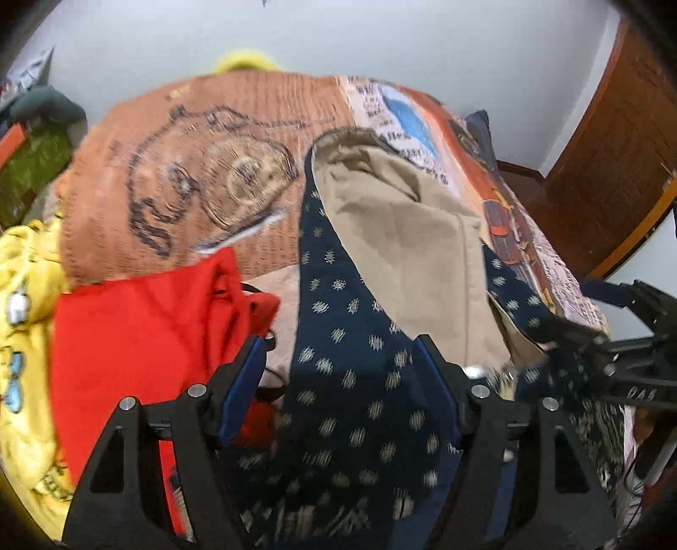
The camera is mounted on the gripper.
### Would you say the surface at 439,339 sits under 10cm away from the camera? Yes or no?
no

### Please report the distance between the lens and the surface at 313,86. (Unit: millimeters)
354

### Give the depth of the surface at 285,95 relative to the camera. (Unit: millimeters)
330

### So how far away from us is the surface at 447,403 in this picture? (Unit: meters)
0.070

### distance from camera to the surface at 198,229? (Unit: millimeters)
263

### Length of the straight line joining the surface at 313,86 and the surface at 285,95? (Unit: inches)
2.3

